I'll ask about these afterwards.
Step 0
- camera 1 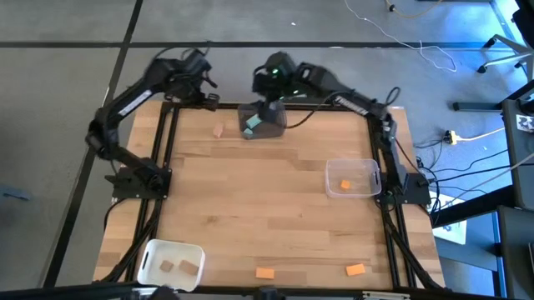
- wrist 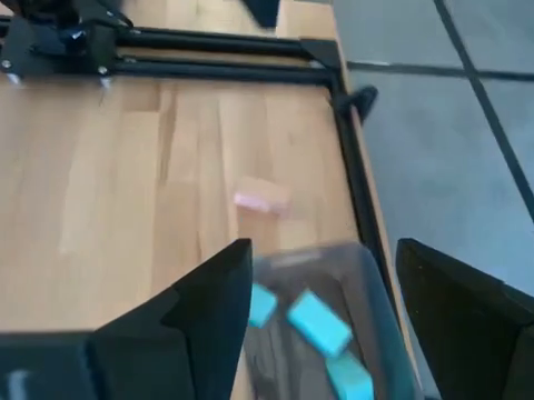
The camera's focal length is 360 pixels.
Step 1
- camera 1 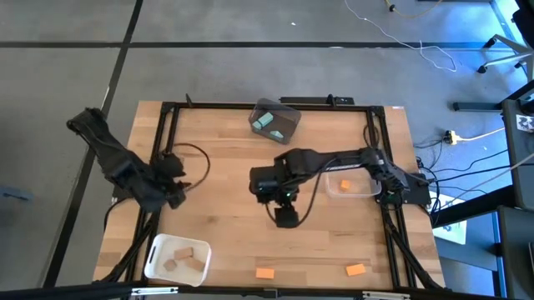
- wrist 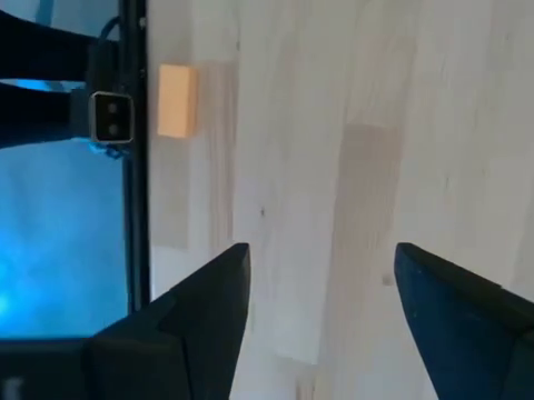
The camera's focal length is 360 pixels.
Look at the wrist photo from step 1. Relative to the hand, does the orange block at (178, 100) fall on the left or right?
Going by the photo, left.

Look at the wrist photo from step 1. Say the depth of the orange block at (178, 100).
325 millimeters from the camera.

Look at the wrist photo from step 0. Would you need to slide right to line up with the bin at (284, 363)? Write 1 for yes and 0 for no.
0

